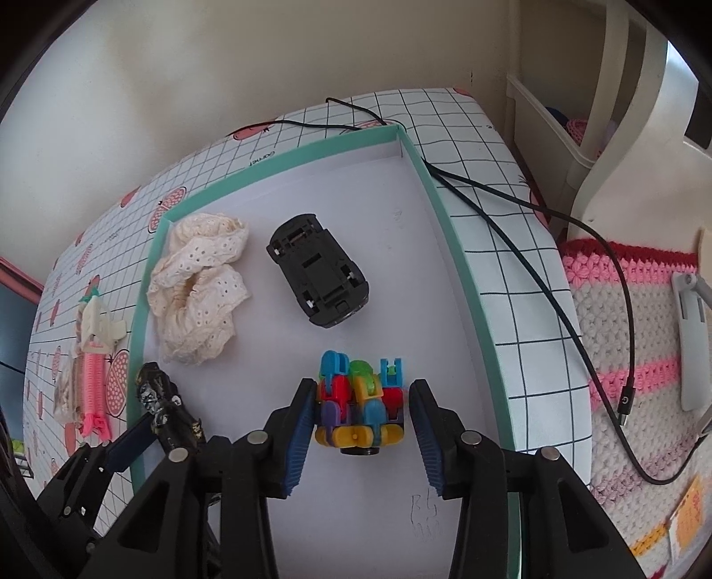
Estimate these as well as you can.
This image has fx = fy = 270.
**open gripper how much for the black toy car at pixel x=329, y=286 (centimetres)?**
3.4 centimetres

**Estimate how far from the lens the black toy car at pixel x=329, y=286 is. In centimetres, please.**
13.1 centimetres

